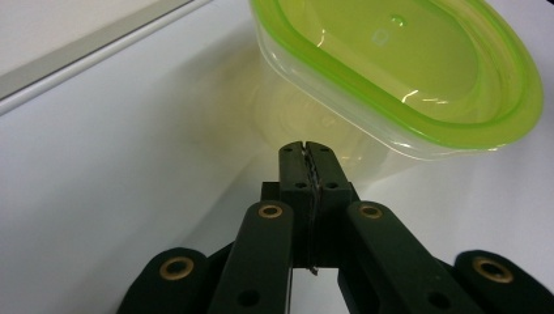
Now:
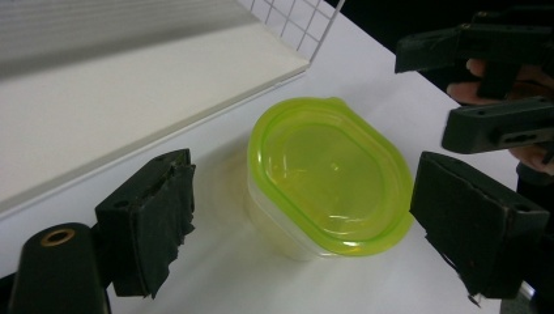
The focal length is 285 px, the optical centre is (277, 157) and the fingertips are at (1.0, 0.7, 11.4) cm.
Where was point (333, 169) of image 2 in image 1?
[397, 25]
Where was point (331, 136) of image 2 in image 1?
out of view
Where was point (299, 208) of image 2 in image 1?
[368, 78]
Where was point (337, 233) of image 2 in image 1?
[439, 118]
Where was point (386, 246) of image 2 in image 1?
[524, 129]
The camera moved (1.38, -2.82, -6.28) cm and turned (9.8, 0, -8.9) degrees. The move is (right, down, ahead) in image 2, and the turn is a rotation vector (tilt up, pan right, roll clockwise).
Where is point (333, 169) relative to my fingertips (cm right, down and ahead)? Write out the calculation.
Same point in image 1: (397, 25)
Lens distortion: small
Corrected for the turn = (397, 25) rotated by (-9.8, 0, 8.9) degrees = (405, 99)
Shift in x = 405 - 333 = 72 px
Pixels from centre = 405 - 277 = 128 px
Depth = (focal length * move right - pixels from centre * move ahead) / shift = (285 * 1.38 - 128 * (-6.28)) / 72 = (393.3 - (-803.84)) / 72 = 1197.14 / 72 = 16.6 cm
Right of the camera = (x - centre x) * depth / focal length = (333 - 277) * 16.6 / 285 = 3.3 cm
Down from the camera = (y - centre y) * depth / focal length = (169 - 157) * 16.6 / 285 = 0.7 cm
Offset = (right, down, depth) - fingertips = (3.3, 0.7, 16.6) - (1.0, 0.7, 11.4) = (2.3, 0.0, 5.2) cm
Is that point where the fingertips would close? no
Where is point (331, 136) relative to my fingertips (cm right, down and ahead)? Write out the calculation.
Same point in image 1: out of view, so can't triangulate
Estimated depth: about 18.5 cm
Right of the camera = (x - centre x) * depth / focal length = (331 - 277) * 18.5 / 285 = 3.5 cm
Down from the camera = (y - centre y) * depth / focal length = (136 - 157) * 18.5 / 285 = -1.4 cm
Offset = (right, down, depth) - fingertips = (3.5, -1.4, 18.5) - (1.0, 0.7, 11.4) = (2.5, -2.1, 7.1) cm
Is that point where the fingertips would close? no
